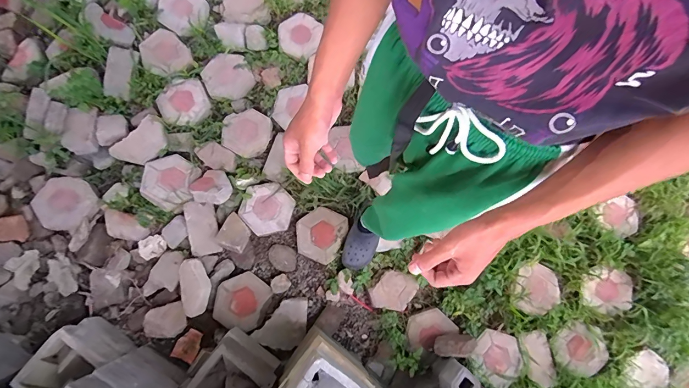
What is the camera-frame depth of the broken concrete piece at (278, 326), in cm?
126.2
